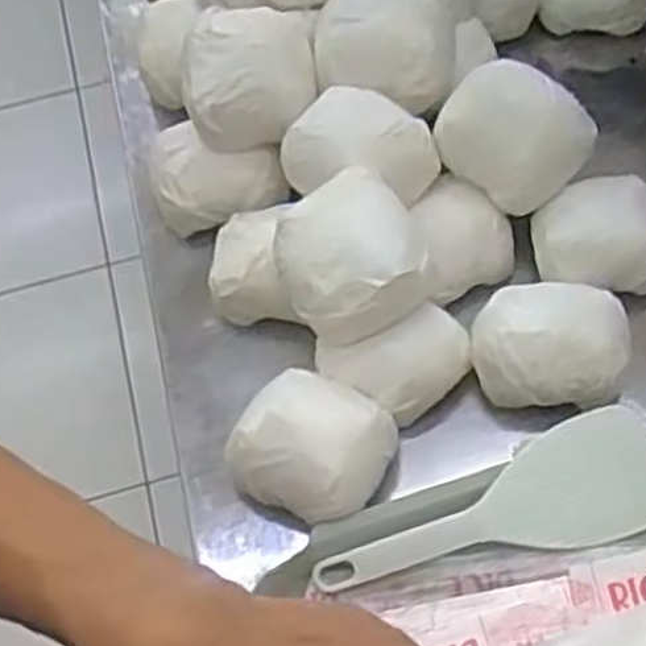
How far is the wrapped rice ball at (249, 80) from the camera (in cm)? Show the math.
Endpoints: (249, 8), (249, 151)
Actual size: about 8.6 cm
Size in pixels = 151 - 8 = 143 px
Focal length: about 990 px
Distance = focal length * actual size / size in pixels = 990 * 8.6 / 143 = 59.5 cm
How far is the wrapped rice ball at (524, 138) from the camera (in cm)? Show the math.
Endpoints: (455, 88), (572, 180)
Actual size: about 8.7 cm
Size in pixels = sqrt((572 - 455)^2 + (180 - 88)^2) = 149 px
Distance = focal length * actual size / size in pixels = 990 * 8.7 / 149 = 57.8 cm
